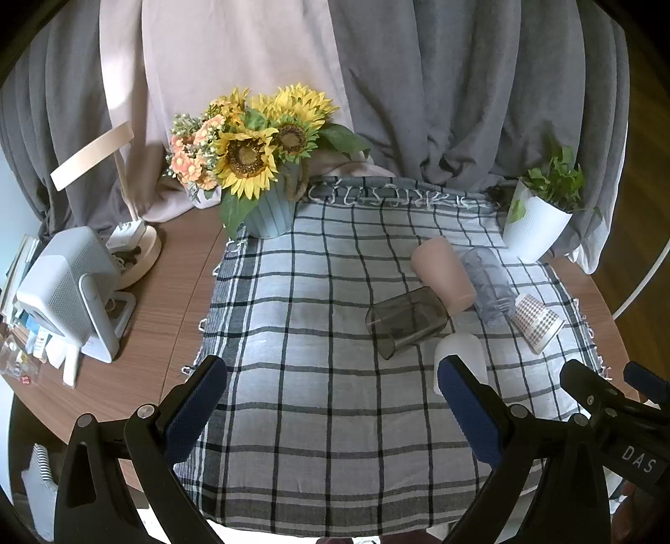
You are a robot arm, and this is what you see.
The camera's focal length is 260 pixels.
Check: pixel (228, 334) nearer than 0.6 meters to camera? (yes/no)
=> yes
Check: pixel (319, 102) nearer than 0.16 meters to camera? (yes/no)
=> no
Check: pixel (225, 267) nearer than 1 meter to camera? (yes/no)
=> yes
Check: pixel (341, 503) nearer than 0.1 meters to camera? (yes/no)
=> no
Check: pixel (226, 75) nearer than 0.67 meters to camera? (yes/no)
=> yes
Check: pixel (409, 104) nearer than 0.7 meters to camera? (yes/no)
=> yes
